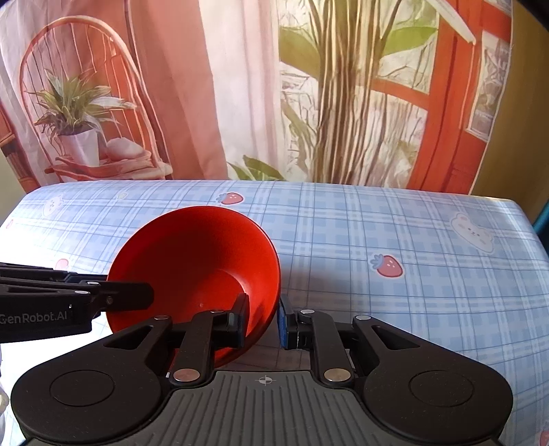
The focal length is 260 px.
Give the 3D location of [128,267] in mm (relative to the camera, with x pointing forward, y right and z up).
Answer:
(160, -95, -20)

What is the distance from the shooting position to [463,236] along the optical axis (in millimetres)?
232

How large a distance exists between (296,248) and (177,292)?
0.386 ft

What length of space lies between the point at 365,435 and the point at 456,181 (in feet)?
1.276

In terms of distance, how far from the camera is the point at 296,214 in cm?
27.2

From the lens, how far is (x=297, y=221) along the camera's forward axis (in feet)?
0.871

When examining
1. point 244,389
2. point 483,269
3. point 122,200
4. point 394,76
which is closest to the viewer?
point 244,389

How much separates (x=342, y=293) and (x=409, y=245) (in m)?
0.094

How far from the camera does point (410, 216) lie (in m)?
0.260

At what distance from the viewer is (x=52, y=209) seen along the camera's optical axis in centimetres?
32.8

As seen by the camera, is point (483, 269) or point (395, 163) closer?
point (483, 269)

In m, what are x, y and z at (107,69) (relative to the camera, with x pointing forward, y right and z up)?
(0.288, -0.256, 0.275)

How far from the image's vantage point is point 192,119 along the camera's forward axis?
14.00 inches

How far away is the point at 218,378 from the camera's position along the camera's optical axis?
55 mm

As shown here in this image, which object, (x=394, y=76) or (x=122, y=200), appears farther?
(x=122, y=200)

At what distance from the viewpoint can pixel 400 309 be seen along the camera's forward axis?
0.189m

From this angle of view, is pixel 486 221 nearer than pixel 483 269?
No

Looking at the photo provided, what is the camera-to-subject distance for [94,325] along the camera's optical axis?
190 millimetres

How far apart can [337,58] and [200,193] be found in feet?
0.785

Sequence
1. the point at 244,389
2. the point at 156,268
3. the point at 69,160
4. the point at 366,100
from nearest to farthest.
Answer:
1. the point at 244,389
2. the point at 156,268
3. the point at 366,100
4. the point at 69,160

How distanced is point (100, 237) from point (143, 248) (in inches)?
5.96

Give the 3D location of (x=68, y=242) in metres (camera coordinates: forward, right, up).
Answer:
(0.268, -0.262, -0.004)

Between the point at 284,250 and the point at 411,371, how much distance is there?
192 millimetres
